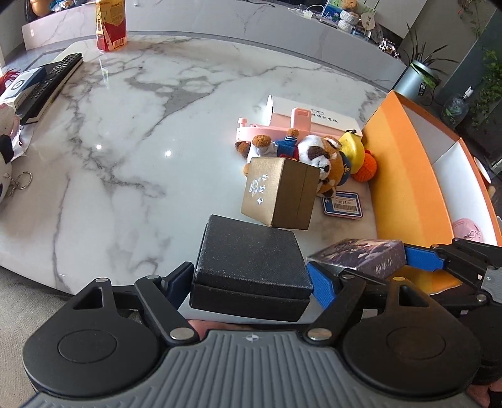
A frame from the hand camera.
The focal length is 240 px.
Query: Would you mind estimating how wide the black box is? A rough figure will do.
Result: ~6 centimeters
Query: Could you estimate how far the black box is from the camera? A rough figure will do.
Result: ~12 centimeters
